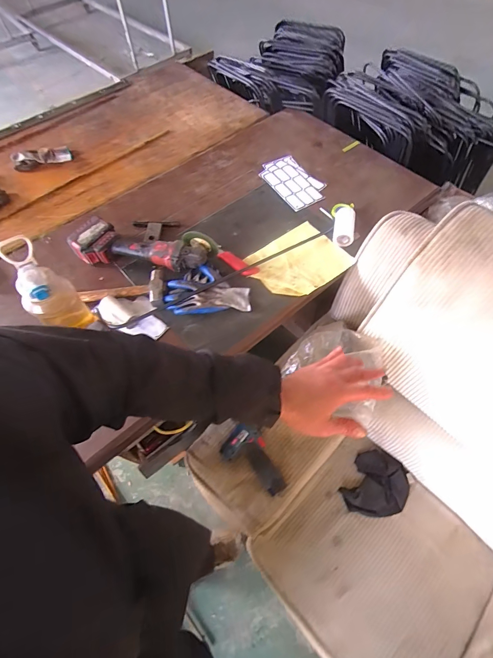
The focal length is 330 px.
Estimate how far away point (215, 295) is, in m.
0.839
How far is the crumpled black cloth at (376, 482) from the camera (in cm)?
95.4
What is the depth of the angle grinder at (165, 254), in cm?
90.0
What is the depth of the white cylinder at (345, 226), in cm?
95.5
